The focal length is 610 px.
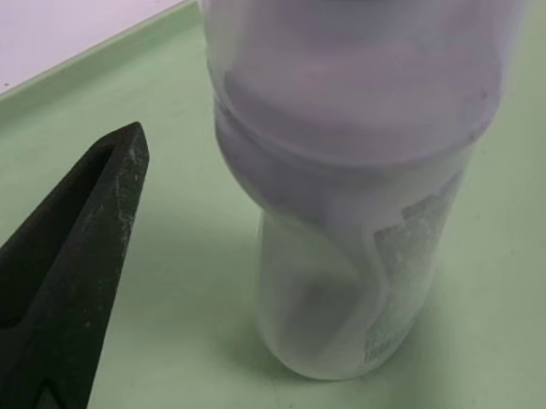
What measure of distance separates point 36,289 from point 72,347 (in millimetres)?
10

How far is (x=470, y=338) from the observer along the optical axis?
6.85 inches

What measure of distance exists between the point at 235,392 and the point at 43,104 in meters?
0.126

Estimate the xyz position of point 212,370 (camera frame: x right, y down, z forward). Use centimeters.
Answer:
(-1.7, 4.7, 17.6)

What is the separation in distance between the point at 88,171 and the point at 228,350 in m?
0.087

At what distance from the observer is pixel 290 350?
0.497 ft

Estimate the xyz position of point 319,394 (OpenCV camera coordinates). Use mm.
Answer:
(13, 52, 171)

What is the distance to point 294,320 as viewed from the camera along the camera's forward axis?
0.135 metres

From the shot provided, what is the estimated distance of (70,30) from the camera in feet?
0.810

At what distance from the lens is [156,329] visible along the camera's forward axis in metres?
0.183

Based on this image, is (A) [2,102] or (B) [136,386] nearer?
(B) [136,386]

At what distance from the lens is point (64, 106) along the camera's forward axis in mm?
225

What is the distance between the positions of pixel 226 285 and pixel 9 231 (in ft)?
0.242

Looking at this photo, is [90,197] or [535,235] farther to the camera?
[535,235]

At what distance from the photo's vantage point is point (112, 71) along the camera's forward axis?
0.230 m

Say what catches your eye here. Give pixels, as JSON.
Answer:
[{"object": "upright bottle", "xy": [355, 130]}]

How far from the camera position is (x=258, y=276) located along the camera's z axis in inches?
7.40

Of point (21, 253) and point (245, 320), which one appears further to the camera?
point (245, 320)
